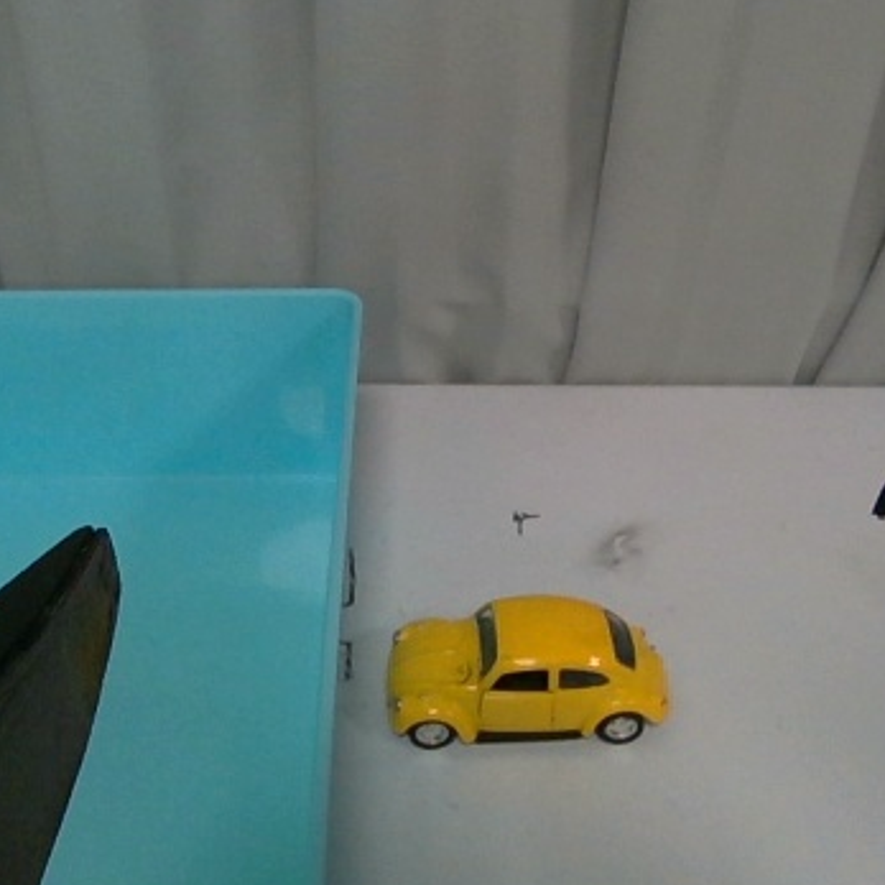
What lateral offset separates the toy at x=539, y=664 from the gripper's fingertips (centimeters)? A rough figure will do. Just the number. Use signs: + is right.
4

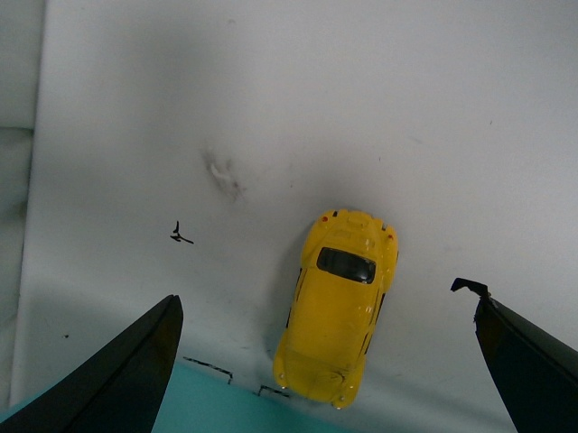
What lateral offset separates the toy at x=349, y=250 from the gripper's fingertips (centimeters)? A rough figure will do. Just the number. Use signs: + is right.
2

